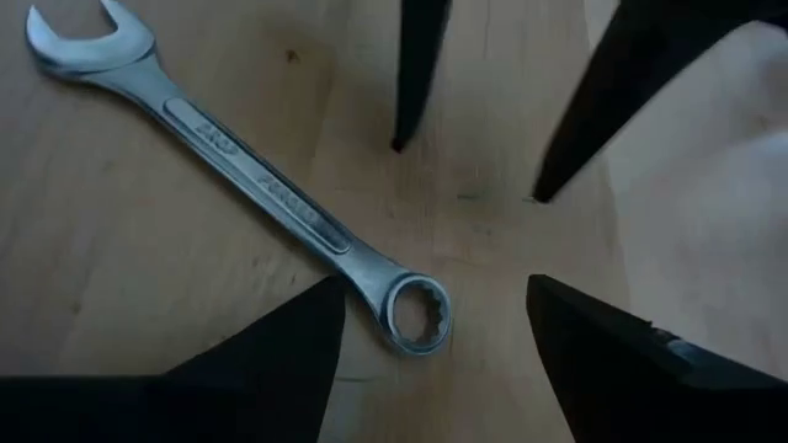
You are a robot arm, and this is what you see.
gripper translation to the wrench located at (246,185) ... left: 0.050 metres, then up: 0.029 metres, then forward: 0.007 metres
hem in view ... nope
